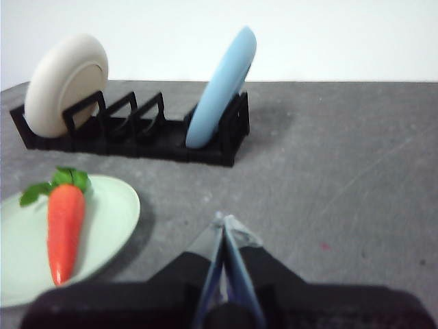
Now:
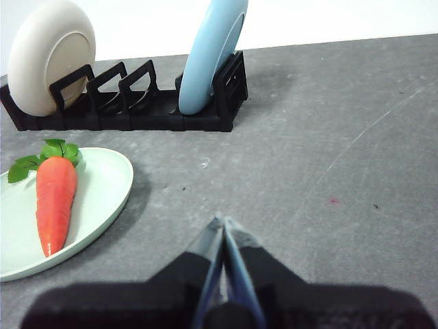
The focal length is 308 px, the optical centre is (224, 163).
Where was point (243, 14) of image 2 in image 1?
[250, 62]
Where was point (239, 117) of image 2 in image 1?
[240, 153]
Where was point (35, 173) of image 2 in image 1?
[45, 198]
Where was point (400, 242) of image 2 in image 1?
hidden
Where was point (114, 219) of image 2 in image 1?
[120, 250]
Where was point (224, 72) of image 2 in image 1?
[230, 113]
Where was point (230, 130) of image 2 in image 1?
[231, 166]
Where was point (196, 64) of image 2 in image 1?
[205, 107]
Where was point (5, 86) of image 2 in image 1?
[19, 107]
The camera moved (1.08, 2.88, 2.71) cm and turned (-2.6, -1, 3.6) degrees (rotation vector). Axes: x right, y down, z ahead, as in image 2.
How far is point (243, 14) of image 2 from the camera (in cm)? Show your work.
Same point in image 1: (250, 62)
Lens distortion: small
Corrected for the turn = (250, 62) rotated by (2.6, 1, -3.6) degrees = (249, 44)
Shift in y = 44 - 14 = 30 px
Pixels from centre = 44 - 163 = -119 px
Depth = (focal length × move down - pixels from centre × move ahead) / shift = (308 × 2.88 - (-119) × 2.71) / 30 = (887.04 - (-322.49)) / 30 = 1209.53 / 30 = 40.3 cm
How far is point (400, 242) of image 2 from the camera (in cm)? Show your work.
Same point in image 1: hidden, so can't triangulate
Depth by eye ≈ 24.8 cm
